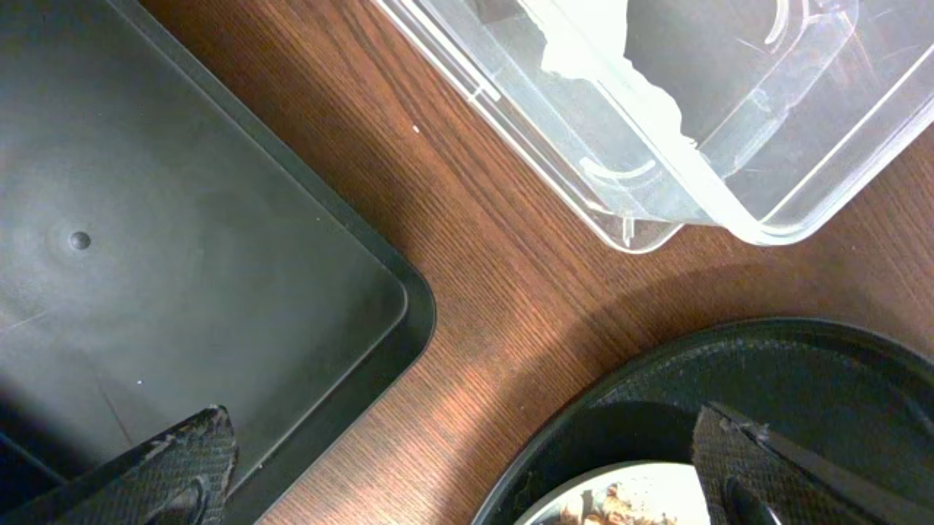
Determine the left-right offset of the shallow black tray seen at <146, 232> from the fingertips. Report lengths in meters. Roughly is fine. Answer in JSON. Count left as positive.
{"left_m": 0.14}
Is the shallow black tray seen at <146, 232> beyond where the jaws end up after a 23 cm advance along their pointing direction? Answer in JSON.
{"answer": false}
